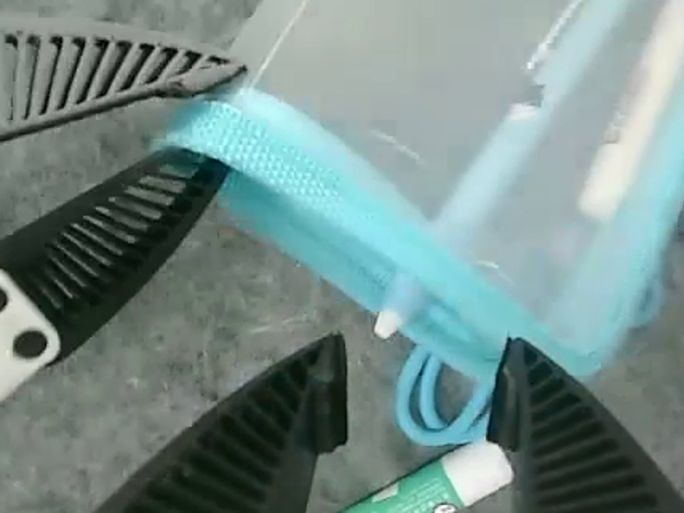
Operator: How far would I have to move to get from the green-and-white glue stick at [400, 512] to point [512, 107] in a straight line?
Robot: Roughly 14.7 centimeters.
Operator: From this vantage point, how far off is the green-and-white glue stick at [400, 512]?
Robot: Roughly 25.8 centimeters.
Operator: Point [552, 461] and point [261, 296]: which one is nearer to the camera?
Robot: Point [552, 461].
Operator: Point [328, 501] — depth?
Robot: Roughly 27.6 centimeters.
Operator: Estimate the distance between the camera and point [115, 408].
Robot: Roughly 26.7 centimeters.
Operator: camera to point [512, 107] distance pls
Robot: Roughly 23.6 centimeters.
Operator: Need depth of point [445, 71] from the camera.
Robot: Roughly 23.6 centimeters.
